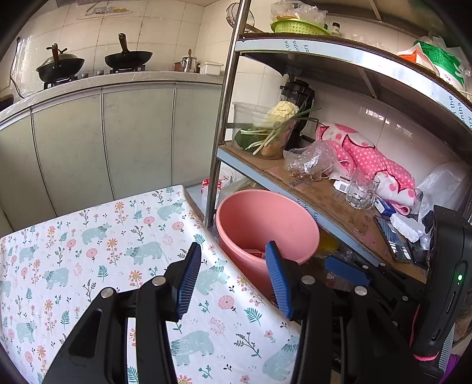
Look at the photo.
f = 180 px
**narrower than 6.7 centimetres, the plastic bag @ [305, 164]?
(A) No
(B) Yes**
A

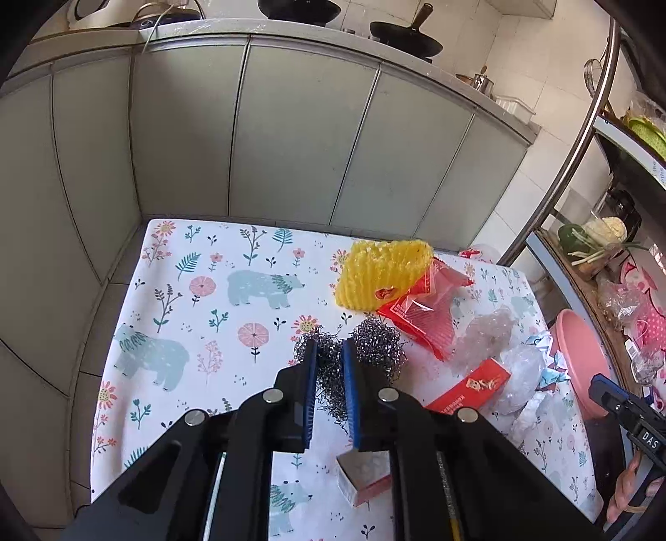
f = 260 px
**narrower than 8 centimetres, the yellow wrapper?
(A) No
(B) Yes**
B

